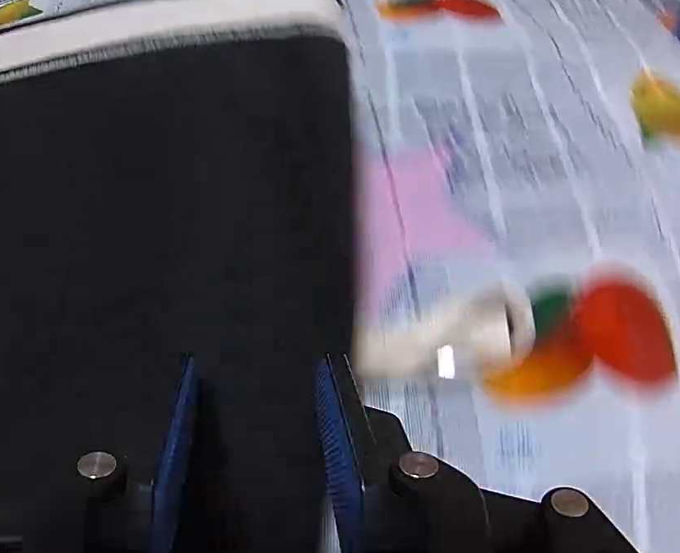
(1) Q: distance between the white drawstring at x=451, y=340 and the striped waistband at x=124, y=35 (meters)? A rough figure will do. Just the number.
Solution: 0.19
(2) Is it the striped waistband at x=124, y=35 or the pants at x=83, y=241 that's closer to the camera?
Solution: pants
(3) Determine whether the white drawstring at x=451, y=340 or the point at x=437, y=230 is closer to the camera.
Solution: white drawstring at x=451, y=340
